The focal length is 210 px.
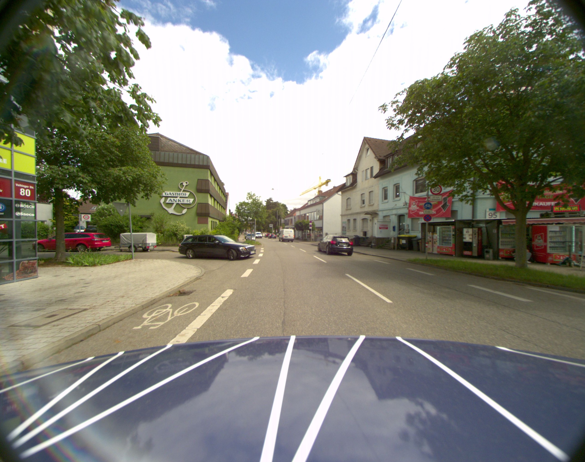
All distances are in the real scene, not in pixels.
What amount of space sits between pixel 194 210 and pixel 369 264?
70.0ft

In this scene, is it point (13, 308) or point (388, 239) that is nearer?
point (13, 308)

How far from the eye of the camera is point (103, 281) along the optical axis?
7.54 metres

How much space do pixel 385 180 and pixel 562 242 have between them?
13.4 metres

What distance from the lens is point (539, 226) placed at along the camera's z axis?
11716 mm

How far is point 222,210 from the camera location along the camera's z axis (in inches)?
1603

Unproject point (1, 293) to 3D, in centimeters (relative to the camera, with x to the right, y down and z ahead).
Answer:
(-856, 176, 603)

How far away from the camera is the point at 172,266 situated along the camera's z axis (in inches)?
418

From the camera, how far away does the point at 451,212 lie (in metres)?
14.6

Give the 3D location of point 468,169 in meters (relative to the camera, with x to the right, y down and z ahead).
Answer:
(7.52, -2.74, 8.86)

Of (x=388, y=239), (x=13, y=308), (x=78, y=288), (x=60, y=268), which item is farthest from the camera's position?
(x=388, y=239)

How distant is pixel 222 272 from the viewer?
8.92 meters

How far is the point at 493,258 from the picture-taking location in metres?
11.9

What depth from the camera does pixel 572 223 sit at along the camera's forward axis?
33.7 ft

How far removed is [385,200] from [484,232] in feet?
32.6

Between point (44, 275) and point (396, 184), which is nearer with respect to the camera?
point (44, 275)

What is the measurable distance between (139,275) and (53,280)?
2556 millimetres

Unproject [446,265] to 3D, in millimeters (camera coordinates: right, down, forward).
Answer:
(7459, 1592, 10029)

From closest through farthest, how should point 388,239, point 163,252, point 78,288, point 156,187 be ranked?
point 78,288
point 156,187
point 163,252
point 388,239

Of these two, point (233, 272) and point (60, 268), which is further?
point (60, 268)

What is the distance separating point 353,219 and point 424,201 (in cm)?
1147

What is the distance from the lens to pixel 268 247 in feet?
76.2

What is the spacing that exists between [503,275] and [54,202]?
2207 cm
